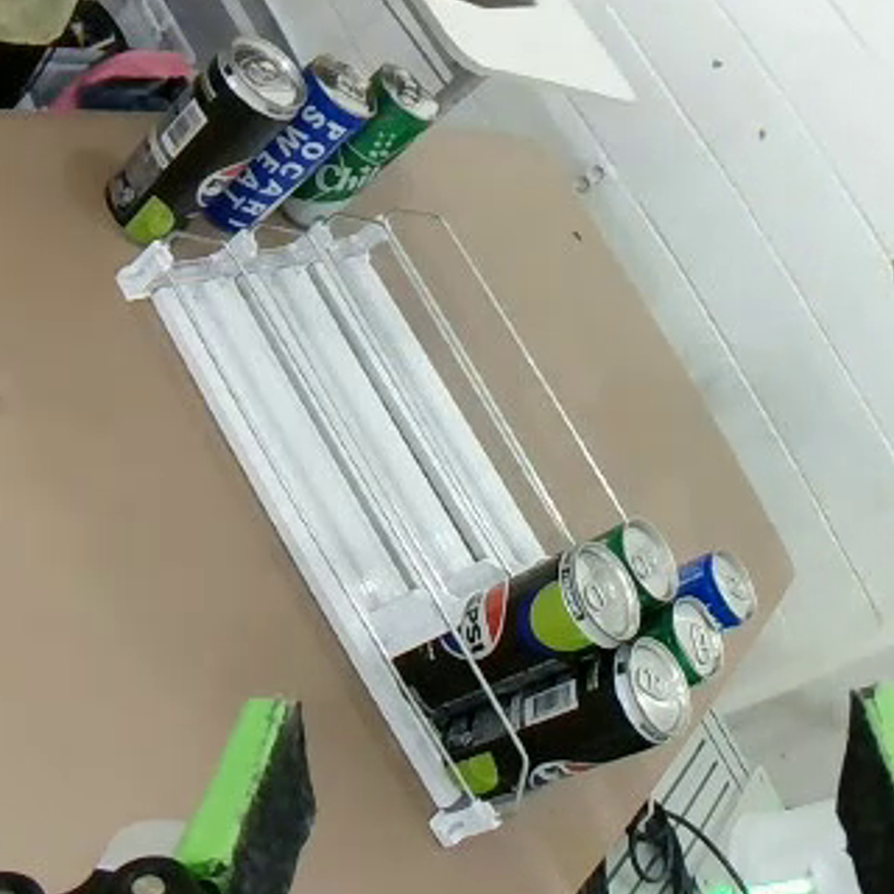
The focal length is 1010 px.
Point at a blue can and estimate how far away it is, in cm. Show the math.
Position in the image: (336, 107)
Edges: (215, 224), (356, 72)
Size in the image = √((356 - 215)² + (224 - 72)²) = 207 px
True size ≈ 13.1 cm
Depth = focal length · true size / size in the image = 1010 · 13.1 / 207 = 63.9 cm
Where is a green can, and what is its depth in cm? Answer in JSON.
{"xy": [406, 110], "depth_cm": 64.6}
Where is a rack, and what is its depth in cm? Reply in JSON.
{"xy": [381, 451], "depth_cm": 65.5}
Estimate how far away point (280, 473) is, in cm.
58.0
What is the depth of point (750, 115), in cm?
189.2
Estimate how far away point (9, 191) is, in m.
0.541
